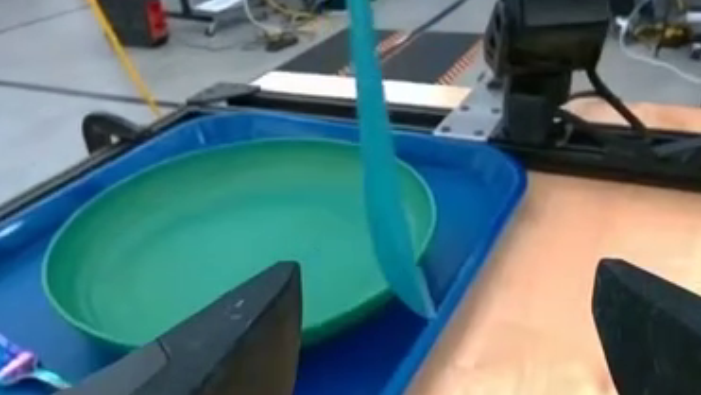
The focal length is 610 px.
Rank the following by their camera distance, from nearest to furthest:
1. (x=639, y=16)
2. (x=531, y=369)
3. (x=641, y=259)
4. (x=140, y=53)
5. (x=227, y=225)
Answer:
(x=531, y=369)
(x=641, y=259)
(x=227, y=225)
(x=639, y=16)
(x=140, y=53)

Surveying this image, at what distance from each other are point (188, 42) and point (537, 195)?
439.8 centimetres

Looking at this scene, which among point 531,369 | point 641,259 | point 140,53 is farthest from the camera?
point 140,53

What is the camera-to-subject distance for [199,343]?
0.252 ft

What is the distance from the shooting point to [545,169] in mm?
518

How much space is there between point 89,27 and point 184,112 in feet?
16.315

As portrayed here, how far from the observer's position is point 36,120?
3.394 metres

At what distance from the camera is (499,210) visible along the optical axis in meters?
0.443

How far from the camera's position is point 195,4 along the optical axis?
4955 millimetres

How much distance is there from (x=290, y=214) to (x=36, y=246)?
203 millimetres

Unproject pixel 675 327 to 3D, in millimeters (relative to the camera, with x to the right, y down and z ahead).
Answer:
(42, 17, 76)

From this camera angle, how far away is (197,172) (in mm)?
509

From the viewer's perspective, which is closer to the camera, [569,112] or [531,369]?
[531,369]

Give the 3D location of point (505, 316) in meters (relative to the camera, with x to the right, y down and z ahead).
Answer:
(0.095, 0.073, 0.370)

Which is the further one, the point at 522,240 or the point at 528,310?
the point at 522,240

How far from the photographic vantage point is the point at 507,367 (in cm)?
33.4

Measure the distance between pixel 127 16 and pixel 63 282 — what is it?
453.5 cm

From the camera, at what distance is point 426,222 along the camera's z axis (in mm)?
413

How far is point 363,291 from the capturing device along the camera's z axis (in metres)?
0.382

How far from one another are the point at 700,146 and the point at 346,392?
0.339 metres

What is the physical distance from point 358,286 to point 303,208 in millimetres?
112

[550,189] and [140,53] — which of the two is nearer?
[550,189]

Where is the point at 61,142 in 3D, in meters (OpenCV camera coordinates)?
(-1.407, -0.269, 3.066)
